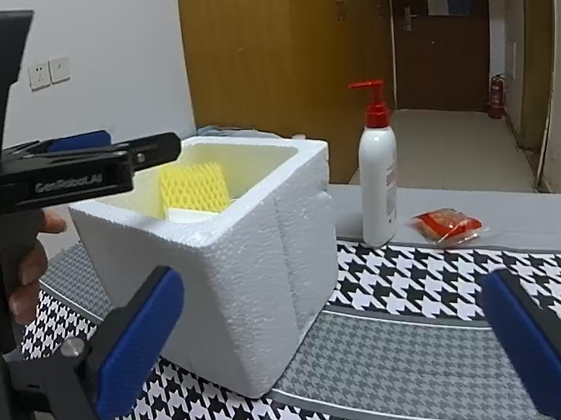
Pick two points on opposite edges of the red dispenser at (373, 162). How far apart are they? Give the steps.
Actual span ≈ 4.4 cm
Endpoints: (358, 164), (396, 161)
Span in the image = √((396 - 358)² + (164 - 161)²) = 38 px
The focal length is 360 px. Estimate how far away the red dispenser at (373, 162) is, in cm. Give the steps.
Depth = focal length · actual span / span in the image = 360 · 4.4 / 38 = 41.7 cm
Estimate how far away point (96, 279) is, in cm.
38.9
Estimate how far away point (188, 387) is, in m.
0.252
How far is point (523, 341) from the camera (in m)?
0.079
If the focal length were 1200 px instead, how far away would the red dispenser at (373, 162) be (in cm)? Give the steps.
Depth = focal length · actual span / span in the image = 1200 · 4.4 / 38 = 138.9 cm
